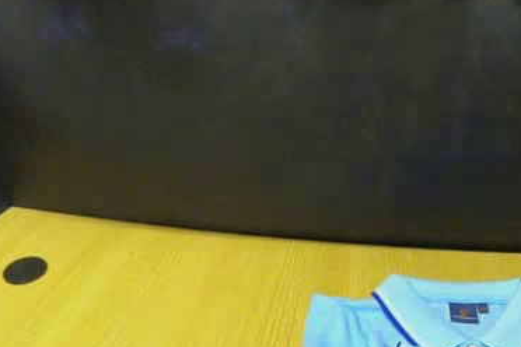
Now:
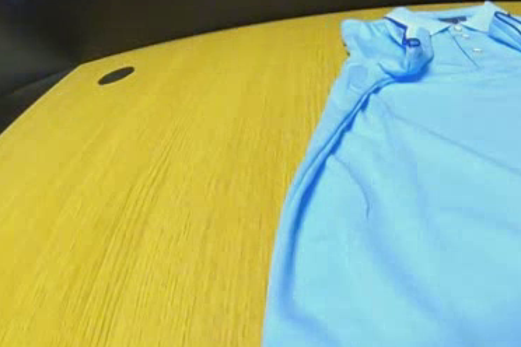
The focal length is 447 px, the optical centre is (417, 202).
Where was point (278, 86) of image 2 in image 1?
out of view
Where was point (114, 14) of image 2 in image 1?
[42, 165]
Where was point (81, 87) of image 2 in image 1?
out of view
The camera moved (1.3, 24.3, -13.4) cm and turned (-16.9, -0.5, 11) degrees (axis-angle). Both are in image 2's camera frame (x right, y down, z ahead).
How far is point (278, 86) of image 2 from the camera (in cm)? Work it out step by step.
Match in image 1: out of view, so can't triangulate
Depth: about 38.6 cm
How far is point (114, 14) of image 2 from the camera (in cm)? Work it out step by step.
Match in image 1: (42, 165)
Lens distortion: too large to triangulate
Depth: about 49.9 cm
